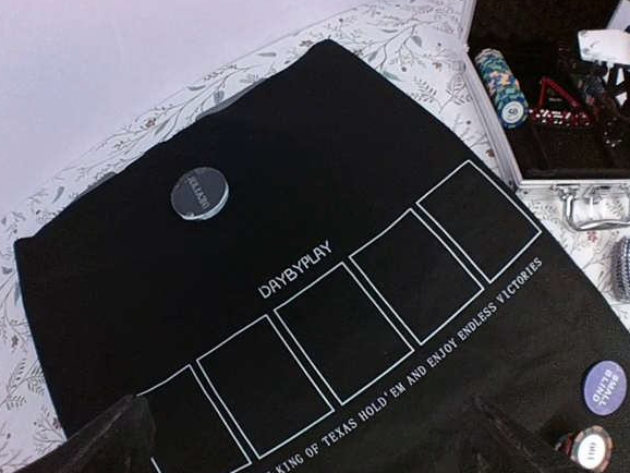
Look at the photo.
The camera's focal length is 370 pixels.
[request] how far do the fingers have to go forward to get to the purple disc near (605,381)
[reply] 0.09 meters.
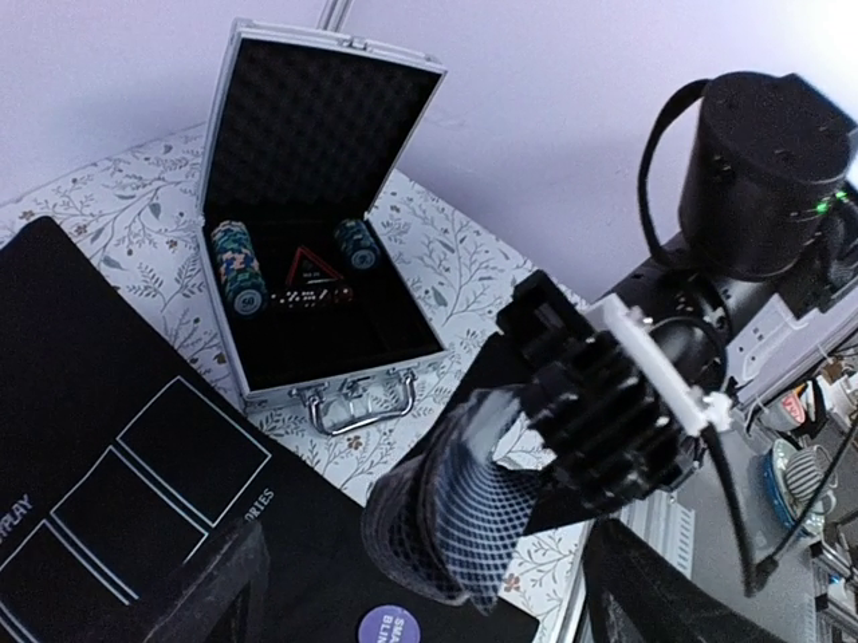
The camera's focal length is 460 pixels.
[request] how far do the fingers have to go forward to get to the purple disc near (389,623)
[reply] 0.09 meters.
